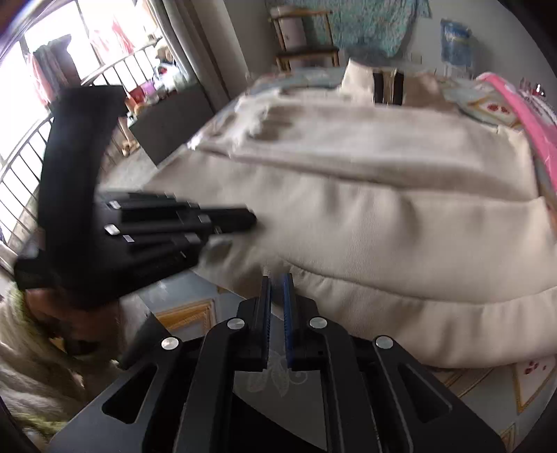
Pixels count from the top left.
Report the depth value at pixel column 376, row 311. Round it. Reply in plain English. The depth at pixel column 376, row 311 is 0.11 meters.
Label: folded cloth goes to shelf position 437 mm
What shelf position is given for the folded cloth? 437 mm
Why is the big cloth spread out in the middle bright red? It isn't red; it's white.
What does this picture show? A black gripper device is held over a patterned surface with a large pale cloth laid out on it, in a room with a railing and a chair behind.
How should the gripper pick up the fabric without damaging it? Pinch an edge gently and lift slowly.
